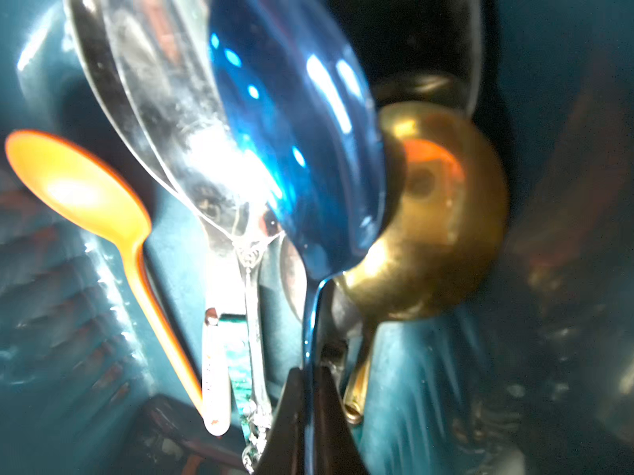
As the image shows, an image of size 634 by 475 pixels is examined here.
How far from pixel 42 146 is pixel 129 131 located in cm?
2.8

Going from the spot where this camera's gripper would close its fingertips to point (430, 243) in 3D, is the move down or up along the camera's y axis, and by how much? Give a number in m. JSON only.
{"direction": "up", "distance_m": 0.048}

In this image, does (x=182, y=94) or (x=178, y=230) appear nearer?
(x=182, y=94)

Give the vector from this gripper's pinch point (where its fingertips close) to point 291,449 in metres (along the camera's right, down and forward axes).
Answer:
(-0.004, -0.002, -0.032)

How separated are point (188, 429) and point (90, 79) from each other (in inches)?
7.06

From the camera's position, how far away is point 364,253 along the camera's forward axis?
6.4 cm

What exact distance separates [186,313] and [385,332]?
0.087 metres

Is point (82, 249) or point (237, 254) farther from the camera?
point (82, 249)

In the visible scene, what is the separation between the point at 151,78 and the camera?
65 mm

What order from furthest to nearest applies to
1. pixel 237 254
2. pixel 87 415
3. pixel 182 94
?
pixel 87 415, pixel 237 254, pixel 182 94

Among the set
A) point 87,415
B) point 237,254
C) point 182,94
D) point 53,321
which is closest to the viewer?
point 182,94

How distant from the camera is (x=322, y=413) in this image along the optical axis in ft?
0.240

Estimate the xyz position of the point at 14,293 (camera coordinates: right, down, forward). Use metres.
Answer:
(-0.112, 0.020, 0.096)

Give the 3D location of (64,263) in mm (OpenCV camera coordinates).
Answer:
(-106, 10, 108)

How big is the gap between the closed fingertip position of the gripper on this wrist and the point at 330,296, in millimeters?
36

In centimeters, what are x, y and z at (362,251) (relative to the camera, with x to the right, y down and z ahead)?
(1.1, 0.3, 6.4)

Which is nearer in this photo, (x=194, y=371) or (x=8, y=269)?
(x=8, y=269)

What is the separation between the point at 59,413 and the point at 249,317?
10.3 cm

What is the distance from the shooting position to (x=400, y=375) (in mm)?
100

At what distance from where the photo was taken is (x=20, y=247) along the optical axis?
95mm

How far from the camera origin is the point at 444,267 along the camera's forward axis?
0.204 ft

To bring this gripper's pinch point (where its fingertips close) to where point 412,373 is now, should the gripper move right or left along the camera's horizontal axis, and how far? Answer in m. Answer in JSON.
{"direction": "right", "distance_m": 0.035}

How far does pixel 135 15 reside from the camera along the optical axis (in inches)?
2.35

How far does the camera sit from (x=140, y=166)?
0.089m

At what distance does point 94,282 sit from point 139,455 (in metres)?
0.107

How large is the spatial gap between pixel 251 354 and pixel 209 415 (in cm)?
5.7

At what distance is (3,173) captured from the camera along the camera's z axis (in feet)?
0.282
